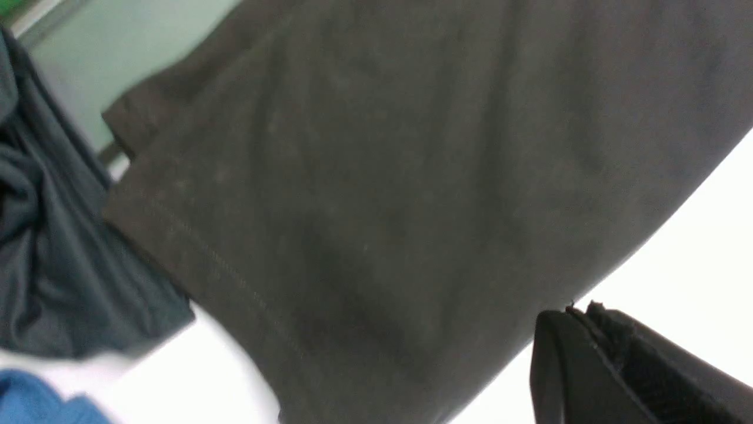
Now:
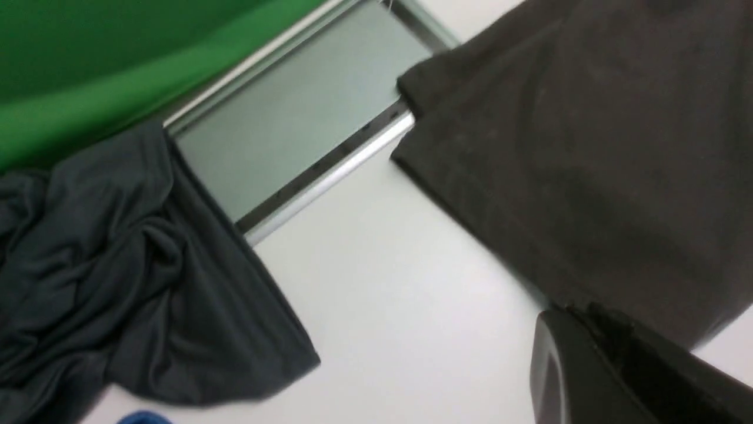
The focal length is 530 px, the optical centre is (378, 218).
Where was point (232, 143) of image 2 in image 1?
[96, 51]
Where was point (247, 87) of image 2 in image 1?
out of view
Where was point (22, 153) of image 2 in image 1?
out of view
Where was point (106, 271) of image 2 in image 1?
out of view
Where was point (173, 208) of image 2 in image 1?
[24, 130]
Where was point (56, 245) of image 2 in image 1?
out of view
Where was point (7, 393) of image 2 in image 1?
out of view
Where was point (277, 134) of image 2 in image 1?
[149, 37]
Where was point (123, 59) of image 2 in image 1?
out of view
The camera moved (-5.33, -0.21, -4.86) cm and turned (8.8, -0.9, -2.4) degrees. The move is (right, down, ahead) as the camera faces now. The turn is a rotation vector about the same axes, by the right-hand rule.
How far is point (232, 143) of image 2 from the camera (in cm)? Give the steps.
Match in image 1: (96, 51)
Lens distortion: small
Without the rotation = (96, 51) rotated by (-8.8, 0.9, 2.4) degrees = (122, 127)
Disparity in x = 122 - 232 = -110 px
Pixels from centre = 122 - 378 = -256 px
Depth = (focal length * move right - pixels from centre * move ahead) / disparity = (530 * (-5.33) - (-256) * (-4.86)) / (-110) = (-2824.9 - 1244.16) / (-110) = -4069.06 / (-110) = 37.0 cm
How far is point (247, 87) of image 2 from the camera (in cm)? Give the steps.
Match in image 1: out of view, so can't triangulate
Depth ~ 39.0 cm
